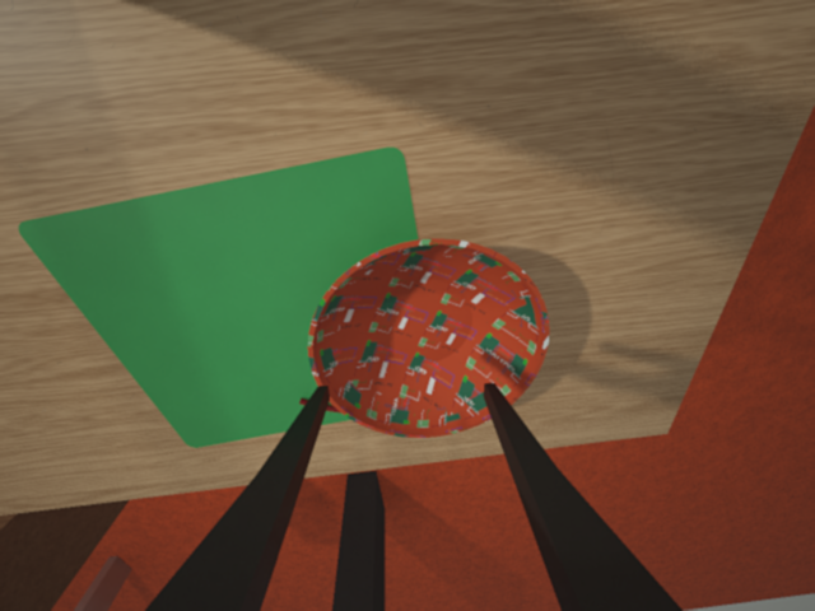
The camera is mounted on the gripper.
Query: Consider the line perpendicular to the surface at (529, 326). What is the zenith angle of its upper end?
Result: 56°
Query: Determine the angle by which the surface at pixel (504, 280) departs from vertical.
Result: 40°
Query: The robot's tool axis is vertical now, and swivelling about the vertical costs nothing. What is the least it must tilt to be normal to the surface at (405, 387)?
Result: 39°
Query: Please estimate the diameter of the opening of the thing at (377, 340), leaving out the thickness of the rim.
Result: 0.188 m
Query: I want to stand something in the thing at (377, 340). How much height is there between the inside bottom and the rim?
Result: 0.050 m
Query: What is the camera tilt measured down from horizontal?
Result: 62°
